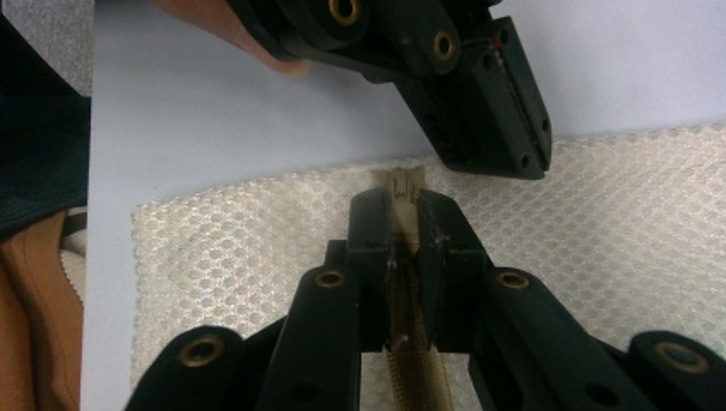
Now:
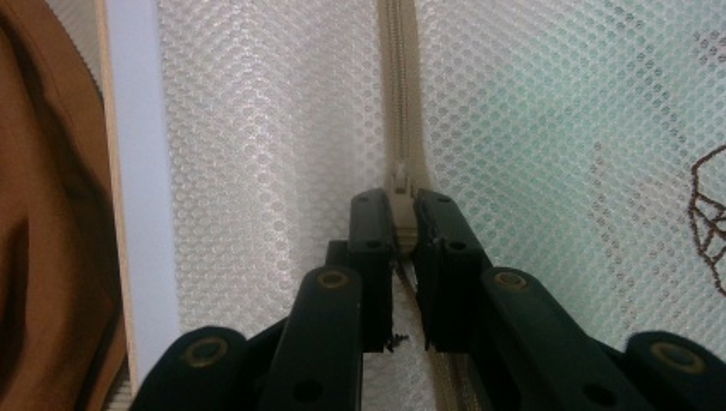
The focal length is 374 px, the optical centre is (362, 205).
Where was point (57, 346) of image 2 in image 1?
out of view
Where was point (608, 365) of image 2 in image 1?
on the gripper
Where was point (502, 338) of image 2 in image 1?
on the gripper
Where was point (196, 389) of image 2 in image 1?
on the gripper
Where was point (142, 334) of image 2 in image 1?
out of view
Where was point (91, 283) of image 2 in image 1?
out of view
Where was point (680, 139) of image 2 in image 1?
out of view
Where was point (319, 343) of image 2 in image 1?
on the gripper
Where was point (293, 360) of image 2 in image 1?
on the gripper
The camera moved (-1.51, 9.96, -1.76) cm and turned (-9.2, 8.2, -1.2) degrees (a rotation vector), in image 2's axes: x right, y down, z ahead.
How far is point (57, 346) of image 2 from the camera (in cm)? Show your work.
Match in image 1: out of view, so can't triangulate
Depth by eye ≈ 15.7 cm
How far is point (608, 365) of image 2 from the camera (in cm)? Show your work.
Match in image 1: it moves with the camera, so can't triangulate
Depth by eye ≈ 5.1 cm
